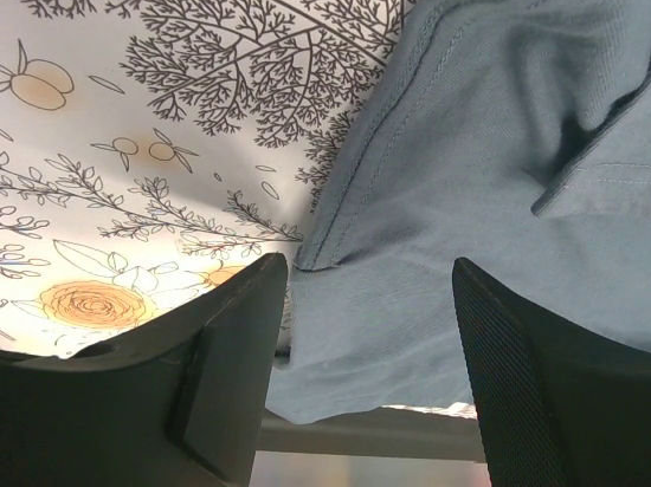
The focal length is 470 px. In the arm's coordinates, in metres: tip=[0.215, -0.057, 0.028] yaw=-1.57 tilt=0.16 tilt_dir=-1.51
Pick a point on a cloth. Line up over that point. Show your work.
Cloth: pixel (590, 60)
Spot straight below the gripper: (360, 237)
Gap right in the picture ≈ 0.051 m
Gap up in the picture ≈ 0.069 m
Picture right, in the arm's axes = (cos(yaw), sin(yaw)) = (cos(-1.57), sin(-1.57)) = (0.001, -1.000)
Picture up, in the arm's axes = (-sin(yaw), cos(yaw)) = (1.000, 0.001)
Move = gap right · picture right + gap up · picture up = 0.051 · (0.001, -1.000) + 0.069 · (1.000, 0.001) = (0.069, -0.051) m
Target = tip + move = (0.215, -0.057) + (0.069, -0.051) = (0.284, -0.108) m
Length of the move = √(0.069² + (-0.051)²) = 0.086 m
Lined up to begin with (within 0.02 m)? 0.086 ≥ 0.02, so no
